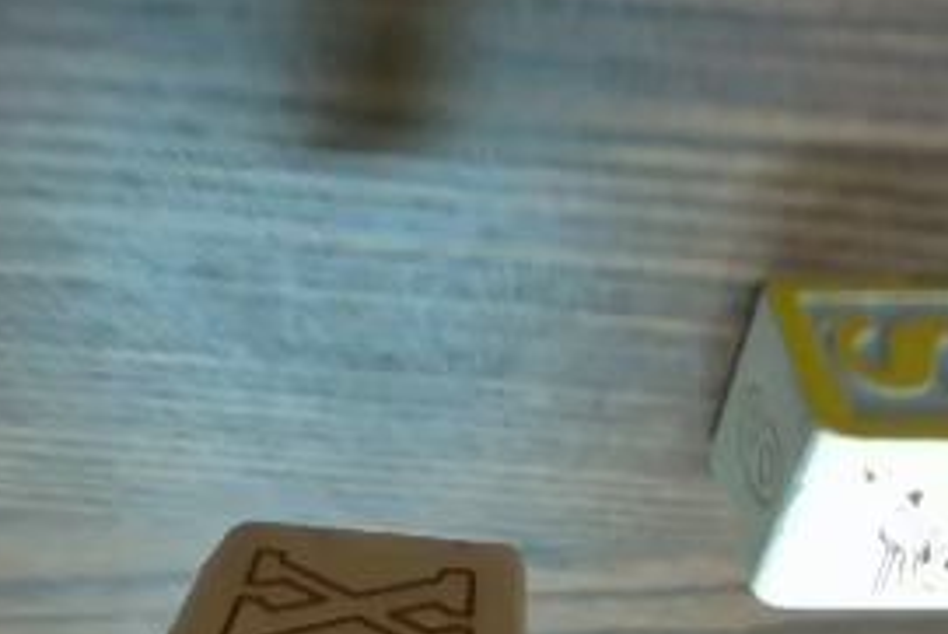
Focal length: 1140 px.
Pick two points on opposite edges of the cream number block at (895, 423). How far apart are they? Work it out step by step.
Actual size ≈ 4.1 cm
Opposite edges: (895, 288), (895, 607)
Apparent size = 607 − 288 = 319 px
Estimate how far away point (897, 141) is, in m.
0.132
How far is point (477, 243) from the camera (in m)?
0.144
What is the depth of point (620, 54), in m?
0.126
